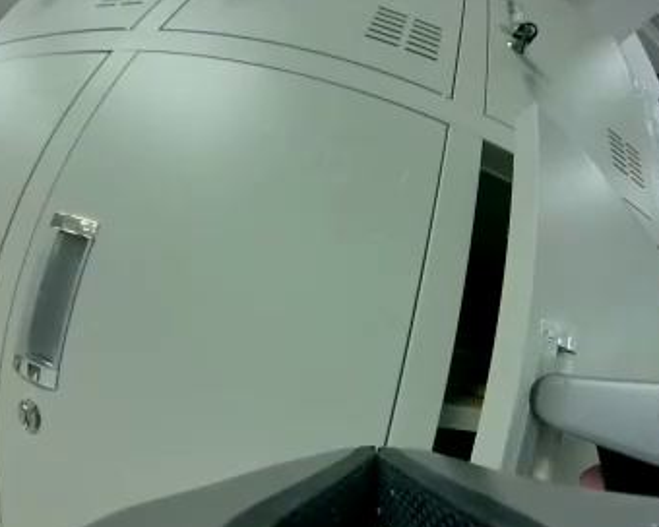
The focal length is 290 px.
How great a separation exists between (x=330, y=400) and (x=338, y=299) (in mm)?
58

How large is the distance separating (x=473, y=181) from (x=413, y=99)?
0.080m

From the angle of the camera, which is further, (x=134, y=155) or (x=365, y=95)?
(x=365, y=95)

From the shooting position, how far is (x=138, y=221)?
0.171 meters

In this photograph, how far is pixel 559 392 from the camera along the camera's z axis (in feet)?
0.299

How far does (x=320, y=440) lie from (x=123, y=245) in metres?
0.165

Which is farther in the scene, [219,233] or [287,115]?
[287,115]

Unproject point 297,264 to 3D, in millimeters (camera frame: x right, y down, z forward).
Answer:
(-19, 0, 171)

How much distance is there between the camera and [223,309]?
16.2cm

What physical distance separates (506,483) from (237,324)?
0.479 feet

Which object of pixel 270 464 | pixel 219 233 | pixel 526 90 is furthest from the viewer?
pixel 526 90

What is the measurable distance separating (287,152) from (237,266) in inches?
3.17

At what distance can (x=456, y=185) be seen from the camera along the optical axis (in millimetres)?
195

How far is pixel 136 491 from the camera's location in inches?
5.15

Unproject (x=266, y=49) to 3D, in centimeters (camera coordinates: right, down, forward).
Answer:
(-5.4, -17.1, 21.4)

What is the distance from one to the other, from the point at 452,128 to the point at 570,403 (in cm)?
20.5

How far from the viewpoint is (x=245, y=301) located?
0.164m

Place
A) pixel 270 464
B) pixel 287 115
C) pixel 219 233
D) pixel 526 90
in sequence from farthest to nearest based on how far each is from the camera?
pixel 526 90 > pixel 287 115 > pixel 219 233 > pixel 270 464

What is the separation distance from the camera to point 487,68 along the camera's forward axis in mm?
237

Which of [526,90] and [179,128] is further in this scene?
[526,90]

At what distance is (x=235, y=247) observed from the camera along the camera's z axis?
17.2 cm

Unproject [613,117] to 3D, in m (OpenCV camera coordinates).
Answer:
(0.348, -0.205, 0.256)

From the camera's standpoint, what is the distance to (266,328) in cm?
16.1
